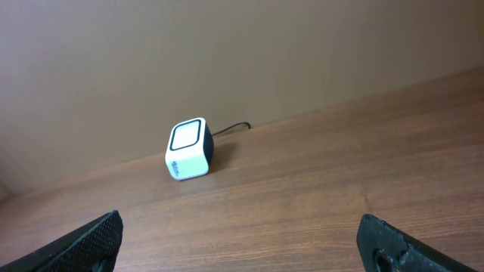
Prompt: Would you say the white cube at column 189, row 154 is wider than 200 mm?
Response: No

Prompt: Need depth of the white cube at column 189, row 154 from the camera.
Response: 501 mm

